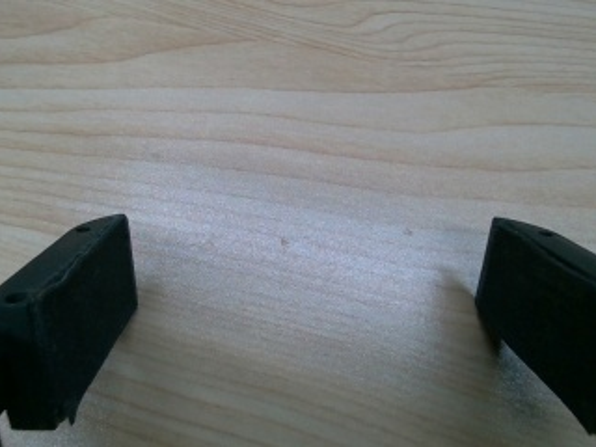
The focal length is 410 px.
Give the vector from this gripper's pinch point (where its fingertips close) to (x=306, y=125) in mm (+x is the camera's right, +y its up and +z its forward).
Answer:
(1, 36, 12)

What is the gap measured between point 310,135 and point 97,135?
64 mm

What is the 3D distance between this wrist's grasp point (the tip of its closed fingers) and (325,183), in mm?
19

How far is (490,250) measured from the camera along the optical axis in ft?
0.29

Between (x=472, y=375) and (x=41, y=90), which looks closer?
(x=472, y=375)

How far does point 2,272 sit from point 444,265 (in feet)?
0.37

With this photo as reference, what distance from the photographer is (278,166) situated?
0.385ft

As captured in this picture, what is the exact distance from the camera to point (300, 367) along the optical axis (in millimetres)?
93

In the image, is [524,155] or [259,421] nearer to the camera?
[259,421]

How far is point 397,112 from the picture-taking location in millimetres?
129

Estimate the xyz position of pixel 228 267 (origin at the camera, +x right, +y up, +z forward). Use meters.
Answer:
(-0.018, -0.011, 0.103)

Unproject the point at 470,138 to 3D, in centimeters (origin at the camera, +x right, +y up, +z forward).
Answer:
(5.2, 2.6, 12.6)

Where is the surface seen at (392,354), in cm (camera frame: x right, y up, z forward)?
(2.2, -3.1, 9.6)

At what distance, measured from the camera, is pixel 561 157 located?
0.12 meters

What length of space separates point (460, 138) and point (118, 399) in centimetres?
11.7

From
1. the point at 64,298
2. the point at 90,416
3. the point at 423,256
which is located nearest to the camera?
the point at 64,298

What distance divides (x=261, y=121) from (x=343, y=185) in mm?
33

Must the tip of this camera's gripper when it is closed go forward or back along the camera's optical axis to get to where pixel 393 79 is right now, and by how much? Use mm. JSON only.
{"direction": "forward", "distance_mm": 23}

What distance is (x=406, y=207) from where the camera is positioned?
0.11m

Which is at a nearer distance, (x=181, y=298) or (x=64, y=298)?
(x=64, y=298)

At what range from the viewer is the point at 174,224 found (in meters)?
0.11

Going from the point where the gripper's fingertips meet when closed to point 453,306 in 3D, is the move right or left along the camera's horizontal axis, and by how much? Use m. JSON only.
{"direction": "right", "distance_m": 0.037}

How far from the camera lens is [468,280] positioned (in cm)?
10.6

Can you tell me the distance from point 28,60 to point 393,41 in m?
0.12

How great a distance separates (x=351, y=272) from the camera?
0.343 ft

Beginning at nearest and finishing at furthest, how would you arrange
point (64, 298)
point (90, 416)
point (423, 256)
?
point (64, 298) < point (90, 416) < point (423, 256)

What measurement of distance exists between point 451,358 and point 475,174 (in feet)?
0.18
